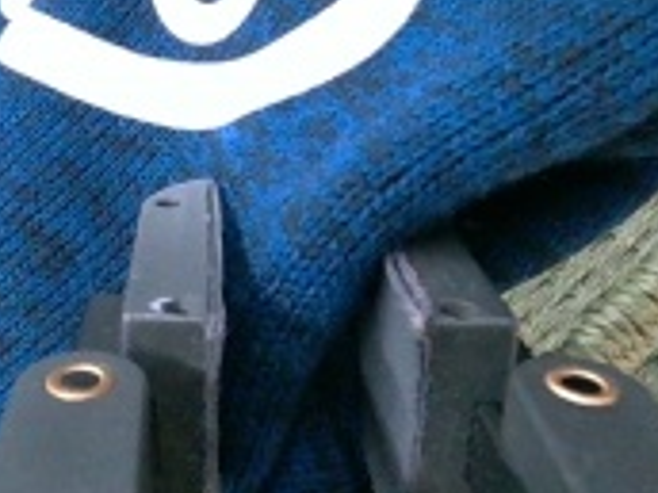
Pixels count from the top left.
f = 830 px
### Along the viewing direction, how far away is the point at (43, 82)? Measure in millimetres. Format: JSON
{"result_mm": 129}

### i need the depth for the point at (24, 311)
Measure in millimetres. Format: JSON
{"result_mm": 115}

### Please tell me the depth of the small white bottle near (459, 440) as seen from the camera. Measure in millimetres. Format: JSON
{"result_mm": null}

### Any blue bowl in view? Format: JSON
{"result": false}

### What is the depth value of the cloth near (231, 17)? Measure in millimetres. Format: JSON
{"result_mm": 116}

